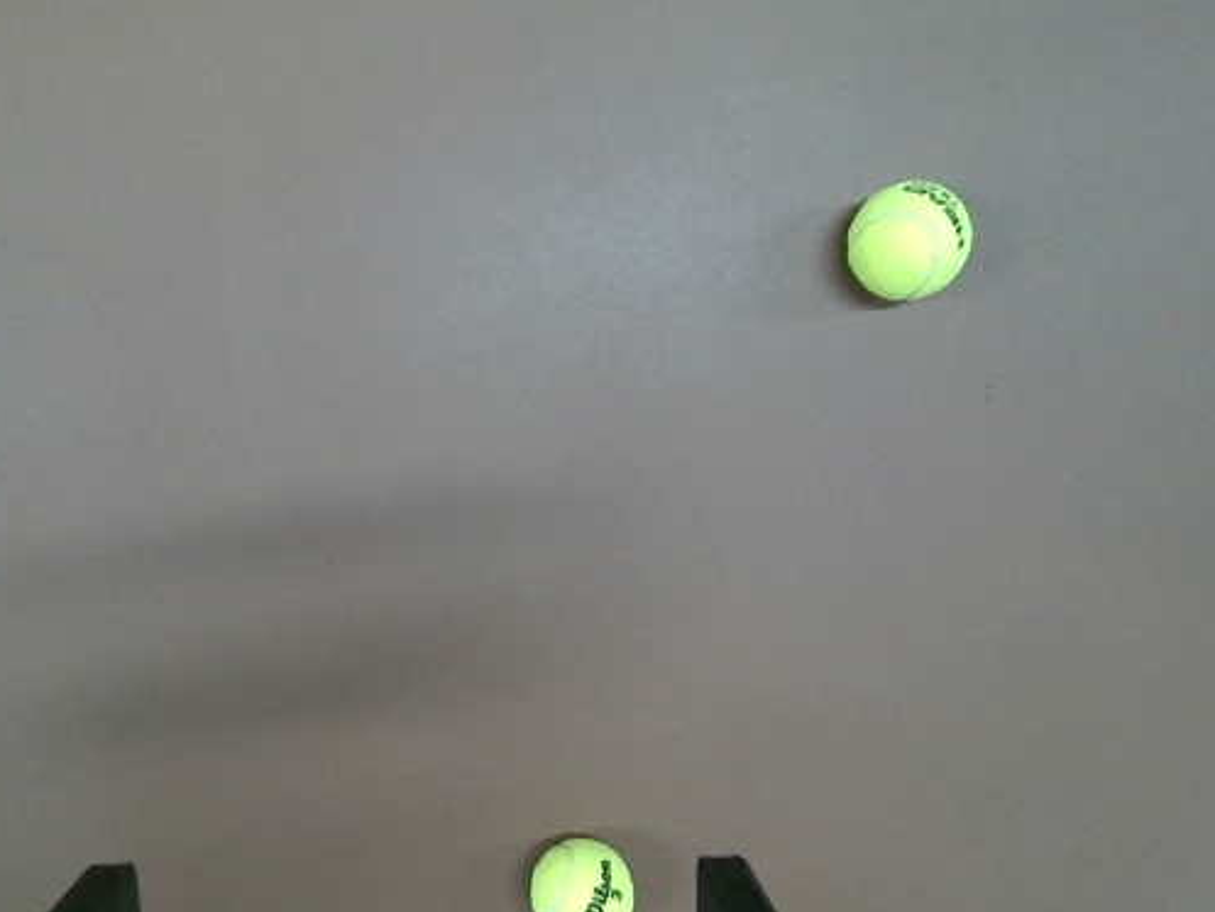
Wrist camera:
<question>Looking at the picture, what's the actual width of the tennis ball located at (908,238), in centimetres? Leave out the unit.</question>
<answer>6.7</answer>
